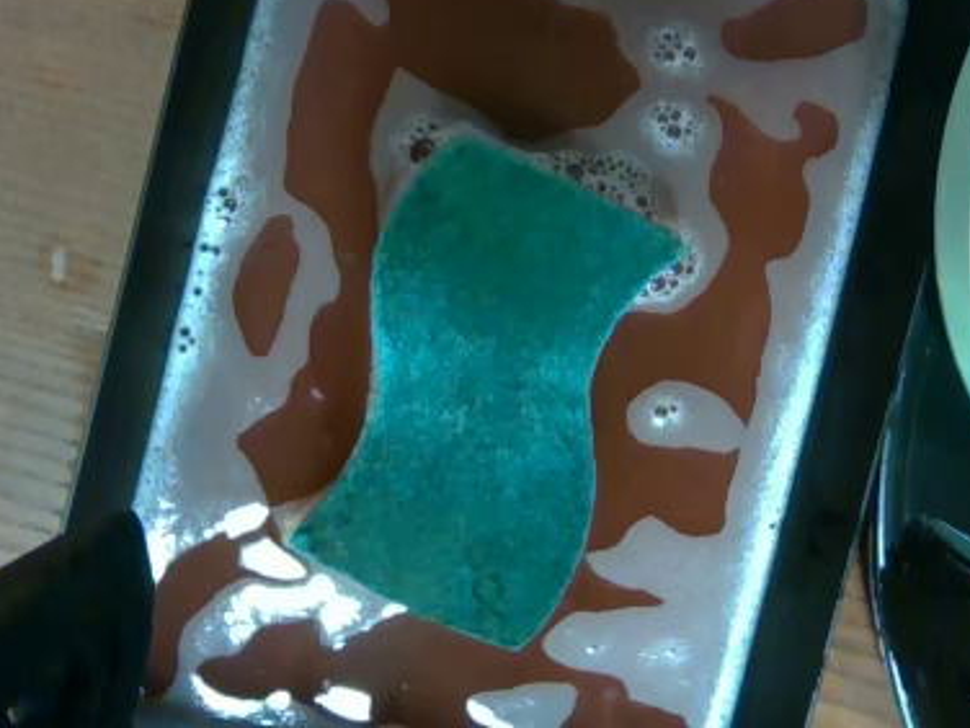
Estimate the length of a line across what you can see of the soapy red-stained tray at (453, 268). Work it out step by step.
True span ≈ 19.6 cm
Opposite edges: (144, 196), (893, 371)
Apparent span = √((893 − 144)² + (371 − 196)²) = 769 px
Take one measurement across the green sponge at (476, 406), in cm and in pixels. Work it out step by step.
True span ≈ 11.4 cm
Opposite edges: (411, 611), (551, 176)
Apparent span = √((551 − 411)² + (611 − 176)²) = 457 px
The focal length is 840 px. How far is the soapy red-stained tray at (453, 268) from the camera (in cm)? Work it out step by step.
Distance from the camera = focal length × true span ÷ apparent span = 840 × 19.6 ÷ 769 = 21.4 cm
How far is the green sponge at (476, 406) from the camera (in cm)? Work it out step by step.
Distance from the camera = focal length × true span ÷ apparent span = 840 × 11.4 ÷ 457 = 21.0 cm
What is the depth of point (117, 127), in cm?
23.0
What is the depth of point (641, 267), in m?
0.215
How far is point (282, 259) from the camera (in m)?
0.227
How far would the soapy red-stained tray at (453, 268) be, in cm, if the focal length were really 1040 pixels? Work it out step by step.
Distance from the camera = focal length × true span ÷ apparent span = 1040 × 19.6 ÷ 769 = 26.5 cm
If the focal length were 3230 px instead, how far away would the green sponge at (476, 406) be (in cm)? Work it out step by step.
Distance from the camera = focal length × true span ÷ apparent span = 3230 × 11.4 ÷ 457 = 80.6 cm
